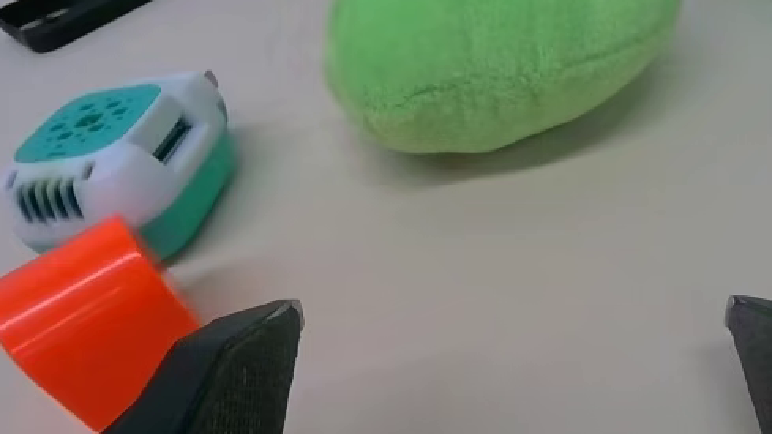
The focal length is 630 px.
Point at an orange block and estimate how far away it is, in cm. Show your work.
Position in the image: (78, 329)
Edges: (24, 372), (159, 271)
Span in pixels = √((159 − 24)² + (372 − 271)²) = 169 px
Actual span ≈ 3.7 cm
Depth = focal length × actual span ÷ span in pixels = 630 × 3.7 ÷ 169 = 13.8 cm
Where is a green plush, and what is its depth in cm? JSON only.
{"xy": [504, 18], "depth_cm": 16.2}
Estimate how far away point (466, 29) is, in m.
0.16
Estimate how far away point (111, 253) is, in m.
0.14
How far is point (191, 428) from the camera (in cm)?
6.4
